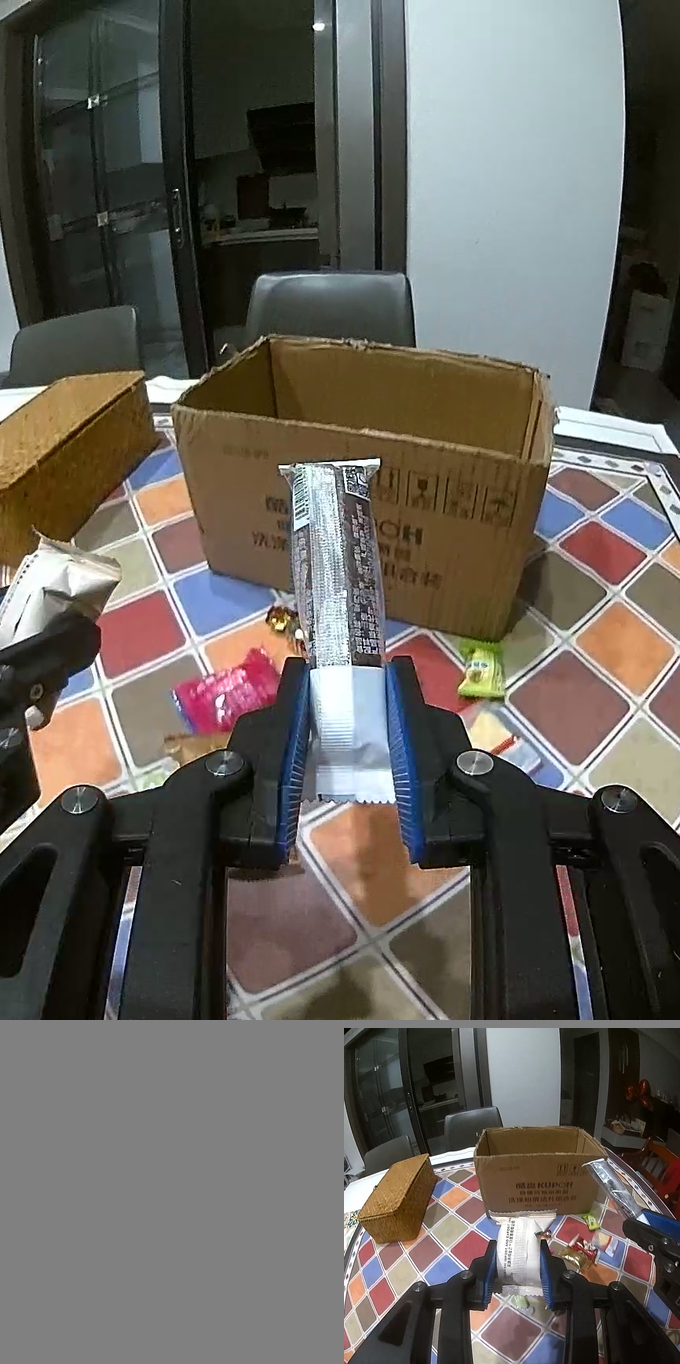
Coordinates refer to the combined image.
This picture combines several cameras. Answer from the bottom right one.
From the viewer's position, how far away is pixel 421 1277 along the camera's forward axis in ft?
0.805

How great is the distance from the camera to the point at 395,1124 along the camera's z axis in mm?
2163

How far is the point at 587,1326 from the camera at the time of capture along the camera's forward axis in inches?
1.63

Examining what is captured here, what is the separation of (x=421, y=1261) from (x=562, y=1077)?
3.844m

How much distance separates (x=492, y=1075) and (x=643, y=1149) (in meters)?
1.188

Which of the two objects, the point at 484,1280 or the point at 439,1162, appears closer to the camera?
the point at 484,1280

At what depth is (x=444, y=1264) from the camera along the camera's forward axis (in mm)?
270

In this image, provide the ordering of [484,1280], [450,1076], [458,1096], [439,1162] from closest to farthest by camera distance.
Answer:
[484,1280]
[439,1162]
[458,1096]
[450,1076]

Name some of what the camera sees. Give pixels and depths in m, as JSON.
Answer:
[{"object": "open cardboard box", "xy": [535, 1180], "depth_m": 0.275}, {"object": "gold packet", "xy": [575, 1257], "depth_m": 0.253}, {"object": "bar", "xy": [610, 1188], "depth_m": 0.126}, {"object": "checkered round table", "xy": [388, 1274], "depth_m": 0.243}, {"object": "white snack packet", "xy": [521, 1247], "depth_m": 0.100}, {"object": "closed wicker box", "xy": [398, 1198], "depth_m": 0.284}]

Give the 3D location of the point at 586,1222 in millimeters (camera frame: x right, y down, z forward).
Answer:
(159, 57, 320)

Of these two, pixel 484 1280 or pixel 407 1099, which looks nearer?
pixel 484 1280

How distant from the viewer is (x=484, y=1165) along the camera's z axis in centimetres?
25.6

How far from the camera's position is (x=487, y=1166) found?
0.849ft

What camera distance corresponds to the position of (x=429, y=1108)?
2.673 m

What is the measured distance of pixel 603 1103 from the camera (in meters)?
1.966

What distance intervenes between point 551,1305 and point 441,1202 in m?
0.405

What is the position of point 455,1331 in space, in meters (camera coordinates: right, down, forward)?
(-0.022, 0.050, 0.041)

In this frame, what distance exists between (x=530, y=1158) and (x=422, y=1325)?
24.2 cm
